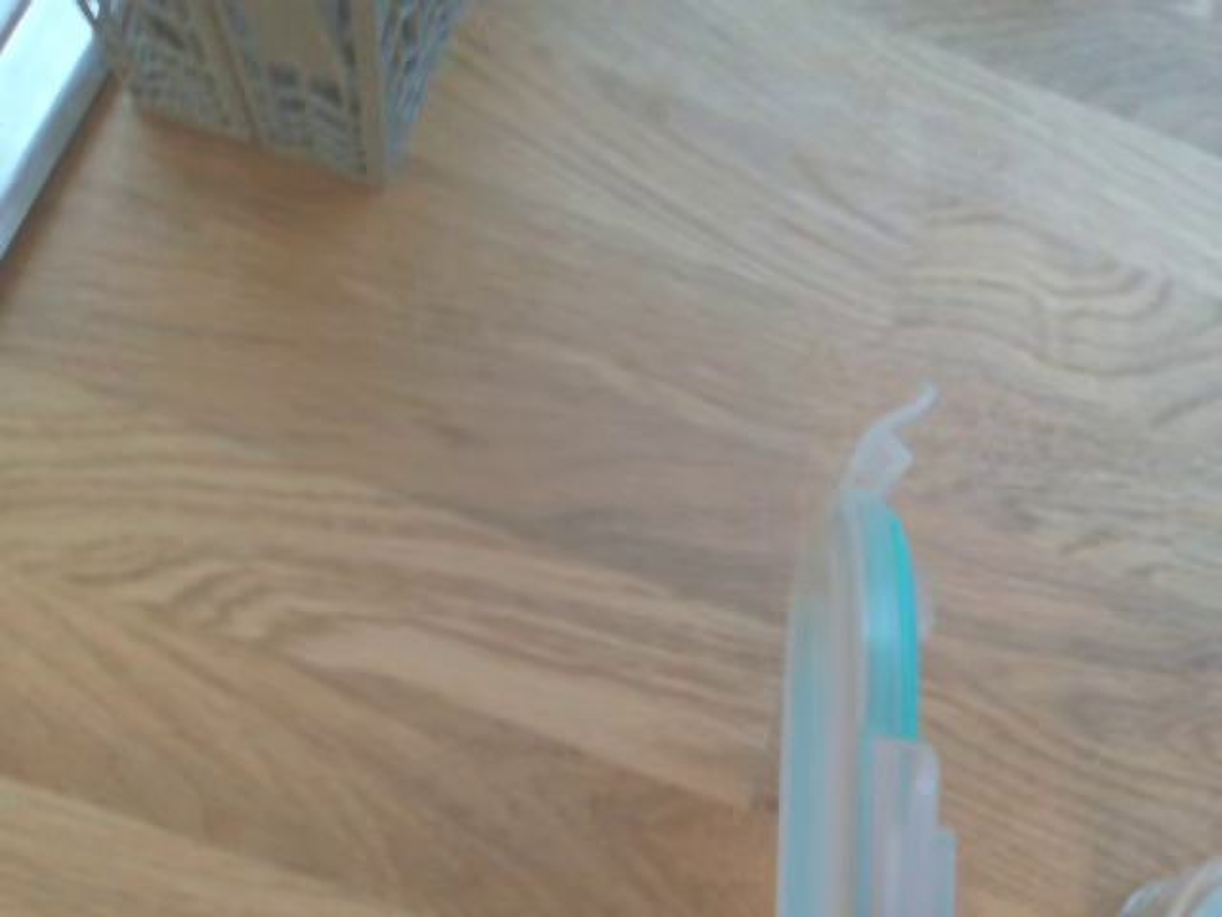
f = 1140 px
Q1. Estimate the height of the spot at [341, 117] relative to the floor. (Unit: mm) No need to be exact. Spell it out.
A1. Thirty-nine millimetres.

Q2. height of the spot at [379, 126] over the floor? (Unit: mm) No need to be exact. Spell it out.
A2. Thirty-eight millimetres.

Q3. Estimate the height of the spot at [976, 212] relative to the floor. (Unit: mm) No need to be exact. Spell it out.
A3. Zero millimetres.

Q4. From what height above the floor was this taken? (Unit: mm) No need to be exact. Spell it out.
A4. Three hundred eleven millimetres.

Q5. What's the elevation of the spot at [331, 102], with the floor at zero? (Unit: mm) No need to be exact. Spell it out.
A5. Forty-five millimetres.

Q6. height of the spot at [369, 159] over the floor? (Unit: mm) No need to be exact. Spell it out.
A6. Eighteen millimetres.

